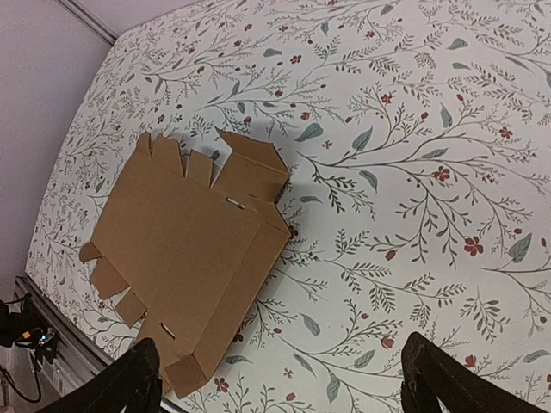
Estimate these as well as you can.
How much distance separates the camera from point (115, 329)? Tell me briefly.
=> Point (115, 329) lies at roughly 356 millimeters from the camera.
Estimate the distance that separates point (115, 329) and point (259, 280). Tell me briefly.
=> Straight-line distance, point (115, 329) to point (259, 280): 254 millimeters.
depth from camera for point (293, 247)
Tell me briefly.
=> The distance between the lens and point (293, 247) is 293 millimeters.
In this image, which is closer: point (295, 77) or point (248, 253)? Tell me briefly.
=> The nearer to the camera, of point (295, 77) and point (248, 253), is point (248, 253).
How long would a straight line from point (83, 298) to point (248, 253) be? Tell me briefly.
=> A string stretched from point (83, 298) to point (248, 253) would measure 333 millimeters.
